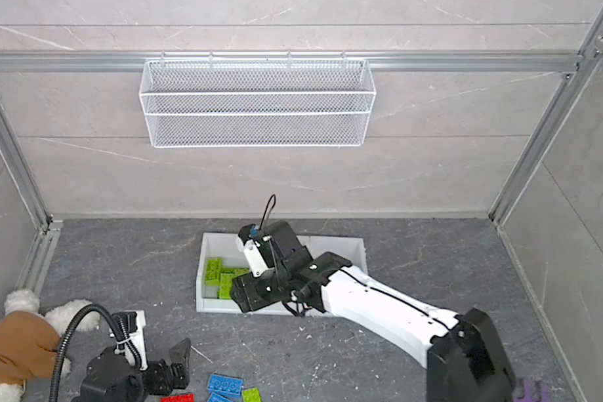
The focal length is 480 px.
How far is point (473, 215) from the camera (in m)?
1.280
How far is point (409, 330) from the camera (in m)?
0.572
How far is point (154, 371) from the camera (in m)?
0.736
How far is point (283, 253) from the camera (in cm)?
73.0
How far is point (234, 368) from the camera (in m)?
0.964
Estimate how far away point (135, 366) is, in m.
0.704
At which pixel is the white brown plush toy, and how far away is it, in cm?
(16, 352), 90.5 cm
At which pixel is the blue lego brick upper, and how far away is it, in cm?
(233, 387), 91.9 cm
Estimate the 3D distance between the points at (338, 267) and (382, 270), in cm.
48.7
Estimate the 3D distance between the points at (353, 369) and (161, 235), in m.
0.565
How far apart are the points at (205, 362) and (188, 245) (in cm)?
32.5
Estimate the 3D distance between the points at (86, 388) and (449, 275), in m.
0.860
